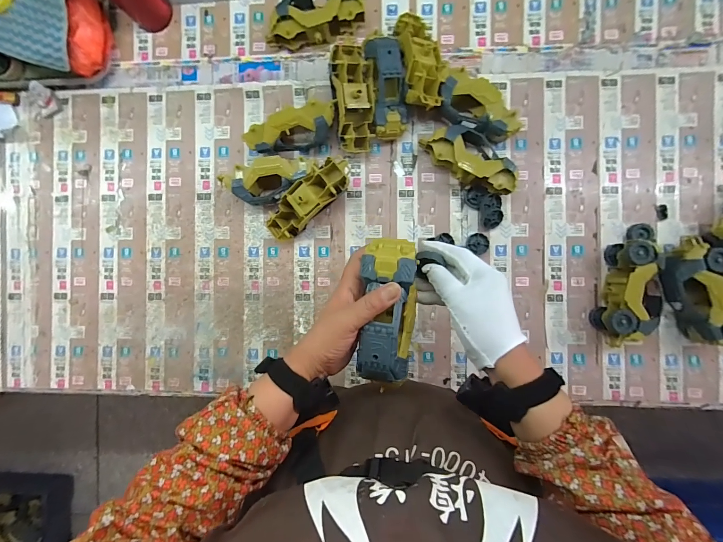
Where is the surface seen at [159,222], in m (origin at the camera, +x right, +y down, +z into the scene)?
(-0.387, -0.093, 0.621)

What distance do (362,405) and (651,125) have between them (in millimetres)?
667

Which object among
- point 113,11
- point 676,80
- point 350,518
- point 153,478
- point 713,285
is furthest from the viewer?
point 113,11

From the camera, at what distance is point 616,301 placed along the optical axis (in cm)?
52.9

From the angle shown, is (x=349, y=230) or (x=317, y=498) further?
(x=349, y=230)

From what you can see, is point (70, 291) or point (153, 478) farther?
point (70, 291)

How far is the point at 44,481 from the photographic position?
139.7 cm

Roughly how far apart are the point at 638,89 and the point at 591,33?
0.128 metres

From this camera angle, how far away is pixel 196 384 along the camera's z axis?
61.3 cm

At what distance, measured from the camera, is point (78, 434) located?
1.404m

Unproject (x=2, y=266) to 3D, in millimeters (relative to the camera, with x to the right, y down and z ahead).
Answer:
(-718, -9, 648)

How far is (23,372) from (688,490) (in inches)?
77.06

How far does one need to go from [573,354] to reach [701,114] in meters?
0.461

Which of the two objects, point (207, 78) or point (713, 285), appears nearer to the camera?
point (713, 285)

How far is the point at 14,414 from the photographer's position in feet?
4.693

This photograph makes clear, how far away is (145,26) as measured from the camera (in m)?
0.610

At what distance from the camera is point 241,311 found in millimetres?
607

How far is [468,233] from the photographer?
1.910 feet

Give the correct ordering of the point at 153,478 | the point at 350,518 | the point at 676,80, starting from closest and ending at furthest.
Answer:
the point at 350,518 < the point at 153,478 < the point at 676,80

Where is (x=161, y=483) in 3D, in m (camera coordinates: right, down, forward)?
(-0.178, 0.189, 0.288)

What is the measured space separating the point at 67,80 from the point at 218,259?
17.71 inches

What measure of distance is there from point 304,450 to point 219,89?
63.1 cm

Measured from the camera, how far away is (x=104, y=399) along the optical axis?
1.385 meters
